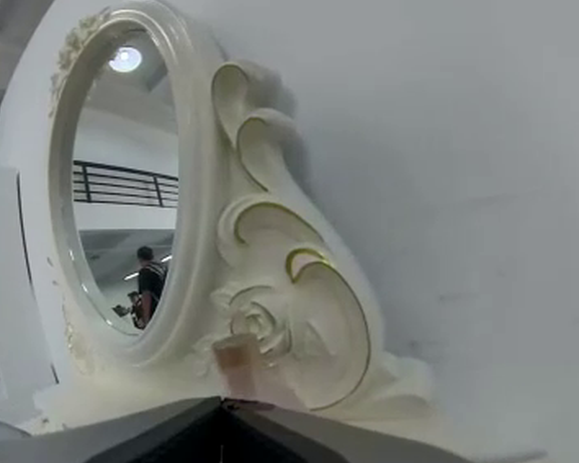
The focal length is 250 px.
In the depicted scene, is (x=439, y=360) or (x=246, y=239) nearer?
(x=439, y=360)

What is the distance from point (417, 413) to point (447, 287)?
9.1cm

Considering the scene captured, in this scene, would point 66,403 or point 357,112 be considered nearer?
point 357,112

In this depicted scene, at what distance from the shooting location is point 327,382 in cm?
16.9

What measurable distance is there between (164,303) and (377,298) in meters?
0.209

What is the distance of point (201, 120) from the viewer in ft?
0.700

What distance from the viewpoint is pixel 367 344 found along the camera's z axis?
0.165 m

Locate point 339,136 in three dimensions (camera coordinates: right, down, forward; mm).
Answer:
(38, -70, 188)

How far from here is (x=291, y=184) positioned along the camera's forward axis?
0.650 feet

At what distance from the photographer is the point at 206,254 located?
8.49 inches

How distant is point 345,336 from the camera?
0.170 m

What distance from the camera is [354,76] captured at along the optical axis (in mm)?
186

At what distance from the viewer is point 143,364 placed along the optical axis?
262 millimetres

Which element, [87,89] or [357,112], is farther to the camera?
[87,89]

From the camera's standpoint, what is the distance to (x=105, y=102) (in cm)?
38.4

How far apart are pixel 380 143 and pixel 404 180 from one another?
3.1 centimetres

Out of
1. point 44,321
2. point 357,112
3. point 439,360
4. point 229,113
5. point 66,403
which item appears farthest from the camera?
point 44,321

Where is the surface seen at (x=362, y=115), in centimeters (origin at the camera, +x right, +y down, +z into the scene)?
(5.6, -8.5, 18.4)

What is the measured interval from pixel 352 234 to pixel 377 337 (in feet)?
0.242

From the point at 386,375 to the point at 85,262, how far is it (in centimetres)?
58.1

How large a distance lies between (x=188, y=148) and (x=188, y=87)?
0.065m

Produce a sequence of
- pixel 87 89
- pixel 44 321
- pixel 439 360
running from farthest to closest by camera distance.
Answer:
pixel 44 321 → pixel 87 89 → pixel 439 360

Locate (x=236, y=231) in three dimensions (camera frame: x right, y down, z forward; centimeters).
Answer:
(-4.4, -0.1, 20.6)
